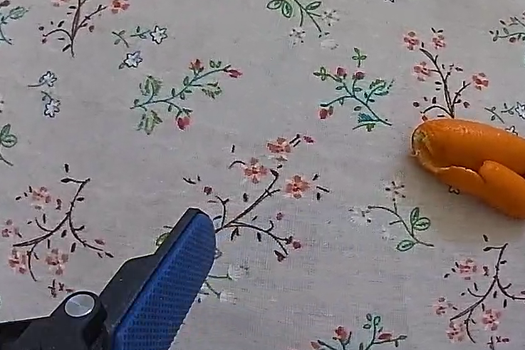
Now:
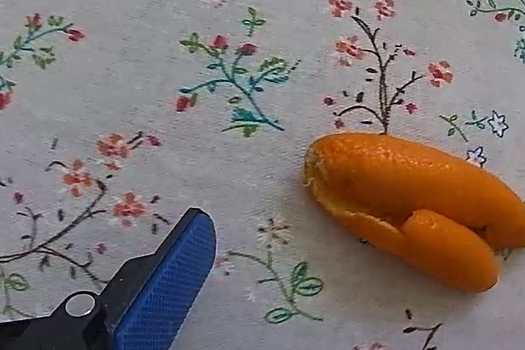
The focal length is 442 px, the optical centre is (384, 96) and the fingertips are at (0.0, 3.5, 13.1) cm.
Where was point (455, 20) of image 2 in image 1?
[484, 45]
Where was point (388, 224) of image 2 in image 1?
[471, 170]
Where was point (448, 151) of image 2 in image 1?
[496, 127]
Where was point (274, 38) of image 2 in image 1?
[374, 66]
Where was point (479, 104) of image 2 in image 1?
[508, 98]
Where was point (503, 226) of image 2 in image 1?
out of view
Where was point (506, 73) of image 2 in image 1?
[522, 76]
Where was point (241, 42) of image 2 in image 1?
[354, 71]
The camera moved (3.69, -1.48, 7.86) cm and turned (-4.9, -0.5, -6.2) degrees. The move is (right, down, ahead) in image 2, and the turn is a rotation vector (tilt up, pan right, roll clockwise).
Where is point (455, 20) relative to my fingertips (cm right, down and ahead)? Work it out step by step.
Match in image 1: (484, 45)
Lens distortion: small
Corrected for the turn = (484, 45) rotated by (4.9, 0.5, 6.2) degrees = (496, 18)
Parallax in x = 496 - 455 = 41 px
Pixels from centre = 496 - 384 = 112 px
Depth = (focal length * move right - pixels from centre * move ahead) / parallax = (442 * 3.69 - 112 * 7.86) / 41 = (1630.98 - 880.32) / 41 = 750.66 / 41 = 18.3 cm
Right of the camera = (x - centre x) * depth / focal length = (455 - 384) * 18.3 / 442 = 2.9 cm
Down from the camera = (y - centre y) * depth / focal length = (20 - 96) * 18.3 / 442 = -3.1 cm
From the fingertips = (right, down, depth) - fingertips = (2.9, -3.1, 18.3) - (0.0, 3.5, 13.1) = (2.9, -6.6, 5.2) cm
If I closed now, would that point be between the fingertips? no
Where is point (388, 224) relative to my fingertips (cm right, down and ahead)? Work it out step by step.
Match in image 1: (471, 170)
Lens distortion: small
Corrected for the turn = (471, 170) rotated by (4.9, 0.5, 6.2) degrees = (468, 141)
Parallax in y = 141 - 224 = -83 px
Pixels from centre = 141 - 96 = 45 px
Depth = (focal length * move down - pixels from centre * move ahead) / parallax = (442 * (-1.48) - 45 * 7.86) / (-83) = (-654.16 - 353.7) / (-83) = -1007.86 / (-83) = 12.1 cm
Right of the camera = (x - centre x) * depth / focal length = (388 - 384) * 12.1 / 442 = 0.1 cm
Down from the camera = (y - centre y) * depth / focal length = (224 - 96) * 12.1 / 442 = 3.5 cm
From the fingertips = (right, down, depth) - fingertips = (0.1, 3.5, 12.1) - (0.0, 3.5, 13.1) = (0.1, 0.0, -1.0) cm
If I closed now, would that point be between the fingertips? yes
